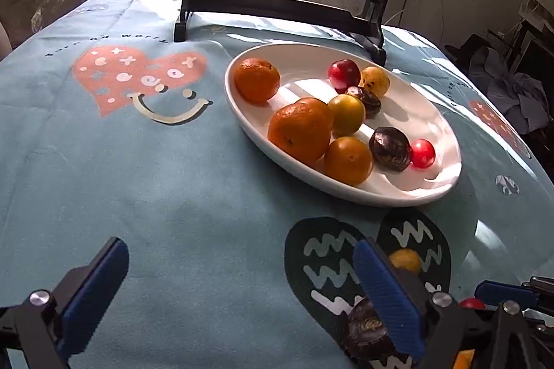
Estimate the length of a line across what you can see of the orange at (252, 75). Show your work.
Actual size ≈ 4.4 cm
Edges: (240, 63), (272, 96)
Size in pixels = sqrt((272 - 240)^2 + (96 - 63)^2) = 46 px
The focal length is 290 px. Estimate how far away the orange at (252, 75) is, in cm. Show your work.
Distance = focal length * actual size / size in pixels = 290 * 4.4 / 46 = 27.7 cm
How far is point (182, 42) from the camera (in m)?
0.37
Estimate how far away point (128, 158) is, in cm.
20.8
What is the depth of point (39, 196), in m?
0.17
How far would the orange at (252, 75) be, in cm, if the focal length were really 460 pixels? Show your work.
Distance = focal length * actual size / size in pixels = 460 * 4.4 / 46 = 44.0 cm
